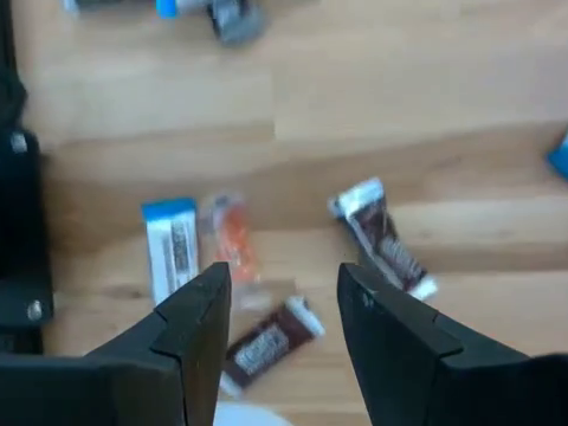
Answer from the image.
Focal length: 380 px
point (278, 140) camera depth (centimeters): 24
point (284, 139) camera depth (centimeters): 24
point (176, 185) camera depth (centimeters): 25
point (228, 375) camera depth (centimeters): 25
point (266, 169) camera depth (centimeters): 25
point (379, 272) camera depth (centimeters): 24
